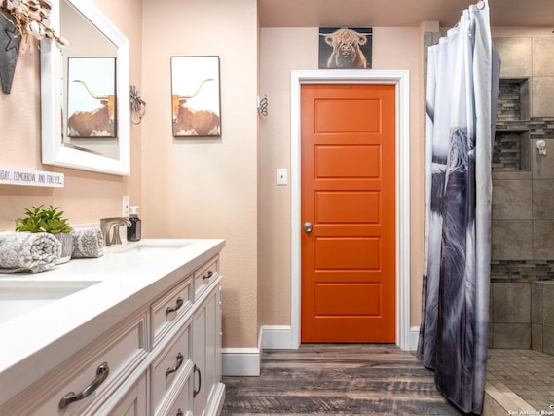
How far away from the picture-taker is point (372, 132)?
2444 mm

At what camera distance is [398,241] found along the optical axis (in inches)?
95.2

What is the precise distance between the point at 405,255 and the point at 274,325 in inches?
42.7

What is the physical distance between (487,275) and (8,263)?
6.02ft

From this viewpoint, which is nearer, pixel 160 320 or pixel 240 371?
pixel 160 320

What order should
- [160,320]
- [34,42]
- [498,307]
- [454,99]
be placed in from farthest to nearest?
[498,307] > [454,99] > [34,42] > [160,320]

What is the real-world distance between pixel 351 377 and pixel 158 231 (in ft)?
4.83

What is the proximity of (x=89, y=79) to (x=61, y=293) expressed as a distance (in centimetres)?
104

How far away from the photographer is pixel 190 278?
1.16 meters

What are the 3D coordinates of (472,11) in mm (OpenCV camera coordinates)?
(979, -984, 1648)

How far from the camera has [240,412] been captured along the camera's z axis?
167 centimetres

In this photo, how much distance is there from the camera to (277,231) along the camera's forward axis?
243cm

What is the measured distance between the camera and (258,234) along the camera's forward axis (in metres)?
2.17

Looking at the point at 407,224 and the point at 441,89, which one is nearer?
the point at 441,89

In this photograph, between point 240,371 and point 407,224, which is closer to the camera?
point 240,371

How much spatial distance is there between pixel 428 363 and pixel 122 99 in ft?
7.71

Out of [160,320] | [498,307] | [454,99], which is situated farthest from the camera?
[498,307]

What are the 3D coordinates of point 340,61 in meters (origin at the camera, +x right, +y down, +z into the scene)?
(0.46, -1.05, 2.39)

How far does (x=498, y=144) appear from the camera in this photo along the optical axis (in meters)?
2.42

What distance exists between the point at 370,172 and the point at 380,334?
1.21 meters

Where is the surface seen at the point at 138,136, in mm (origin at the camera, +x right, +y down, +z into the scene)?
(-824, -424, 1979)

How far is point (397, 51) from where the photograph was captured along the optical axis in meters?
2.38

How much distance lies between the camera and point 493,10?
217 cm
